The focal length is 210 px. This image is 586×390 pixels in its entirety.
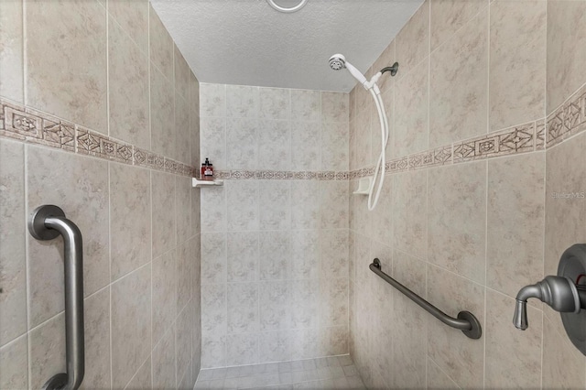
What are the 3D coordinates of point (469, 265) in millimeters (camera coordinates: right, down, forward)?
(535, 213, 629)

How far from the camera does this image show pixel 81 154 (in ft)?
1.76

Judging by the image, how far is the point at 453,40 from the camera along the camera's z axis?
687 mm

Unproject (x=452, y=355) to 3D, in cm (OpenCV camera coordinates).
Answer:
(53, 53, 69)

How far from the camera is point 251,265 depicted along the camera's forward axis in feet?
4.91

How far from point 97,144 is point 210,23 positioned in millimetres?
757

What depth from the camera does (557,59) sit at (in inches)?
16.7

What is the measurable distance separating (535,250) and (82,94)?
3.86ft

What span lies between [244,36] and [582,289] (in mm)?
1353

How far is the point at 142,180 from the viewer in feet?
2.60

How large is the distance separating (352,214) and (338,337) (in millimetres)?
944

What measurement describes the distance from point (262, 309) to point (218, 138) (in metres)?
1.27

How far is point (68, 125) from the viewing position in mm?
500

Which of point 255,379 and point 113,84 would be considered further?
point 255,379

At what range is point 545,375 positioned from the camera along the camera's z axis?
1.48 ft

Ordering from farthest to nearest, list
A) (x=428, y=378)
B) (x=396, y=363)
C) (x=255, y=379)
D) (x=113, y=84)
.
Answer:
(x=255, y=379)
(x=396, y=363)
(x=428, y=378)
(x=113, y=84)

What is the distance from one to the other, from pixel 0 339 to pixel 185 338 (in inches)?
40.2

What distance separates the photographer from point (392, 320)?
40.3 inches

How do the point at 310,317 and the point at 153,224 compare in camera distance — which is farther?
the point at 310,317

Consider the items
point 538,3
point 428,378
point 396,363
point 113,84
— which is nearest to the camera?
point 538,3

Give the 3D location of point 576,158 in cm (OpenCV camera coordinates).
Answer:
(51, -7, 37)

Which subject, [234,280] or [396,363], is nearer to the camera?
[396,363]

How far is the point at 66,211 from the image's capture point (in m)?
0.49
